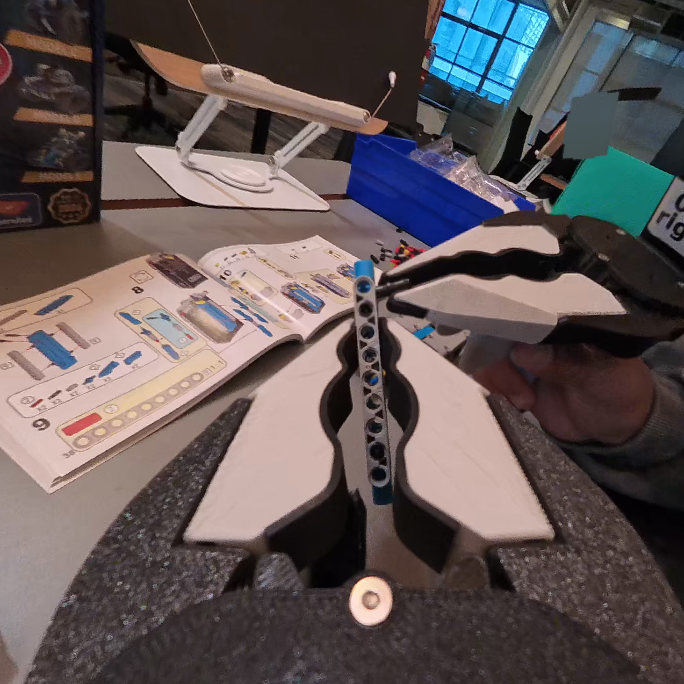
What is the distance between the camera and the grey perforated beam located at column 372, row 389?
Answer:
Around 12.6 cm
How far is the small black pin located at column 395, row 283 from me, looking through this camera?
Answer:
Around 14.3 cm
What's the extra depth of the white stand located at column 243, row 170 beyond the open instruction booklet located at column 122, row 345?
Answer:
Around 32.5 cm
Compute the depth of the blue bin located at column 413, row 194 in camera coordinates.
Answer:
Around 59.4 cm
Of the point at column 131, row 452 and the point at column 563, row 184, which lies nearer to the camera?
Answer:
The point at column 131, row 452
